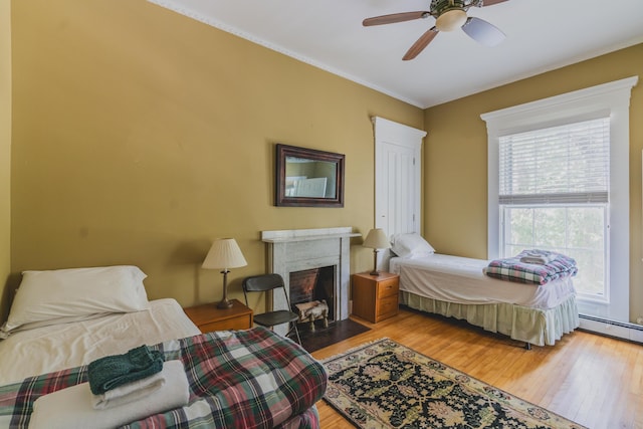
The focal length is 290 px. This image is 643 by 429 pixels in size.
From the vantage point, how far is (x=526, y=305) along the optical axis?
2.87 metres

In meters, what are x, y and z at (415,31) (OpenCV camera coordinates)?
(0.90, -1.75, 2.79)

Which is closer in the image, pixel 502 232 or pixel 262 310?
pixel 262 310

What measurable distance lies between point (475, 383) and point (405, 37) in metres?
3.15

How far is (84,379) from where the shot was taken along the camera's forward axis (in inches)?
44.4

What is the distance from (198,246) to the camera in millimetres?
2602

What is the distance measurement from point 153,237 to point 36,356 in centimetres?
109

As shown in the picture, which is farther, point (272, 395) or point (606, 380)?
point (606, 380)

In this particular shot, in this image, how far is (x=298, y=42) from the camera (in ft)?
9.90

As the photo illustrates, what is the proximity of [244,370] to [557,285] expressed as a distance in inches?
124

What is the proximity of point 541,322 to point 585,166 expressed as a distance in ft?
6.09

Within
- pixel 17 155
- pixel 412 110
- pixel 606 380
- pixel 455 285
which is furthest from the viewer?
pixel 412 110

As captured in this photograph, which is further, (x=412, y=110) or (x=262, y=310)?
(x=412, y=110)

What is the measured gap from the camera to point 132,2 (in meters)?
2.29

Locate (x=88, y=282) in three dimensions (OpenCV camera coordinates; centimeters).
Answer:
(-152, 45, 190)

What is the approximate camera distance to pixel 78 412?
865 millimetres

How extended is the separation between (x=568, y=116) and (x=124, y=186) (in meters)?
4.63

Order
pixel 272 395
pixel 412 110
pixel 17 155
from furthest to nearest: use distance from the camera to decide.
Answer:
pixel 412 110
pixel 17 155
pixel 272 395

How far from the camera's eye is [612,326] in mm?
3033

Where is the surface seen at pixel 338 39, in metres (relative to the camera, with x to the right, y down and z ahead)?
(0.17, -1.77, 2.95)

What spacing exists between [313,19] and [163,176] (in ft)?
6.30

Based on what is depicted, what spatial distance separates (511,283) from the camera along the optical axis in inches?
117

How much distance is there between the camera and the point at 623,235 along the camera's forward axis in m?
3.03
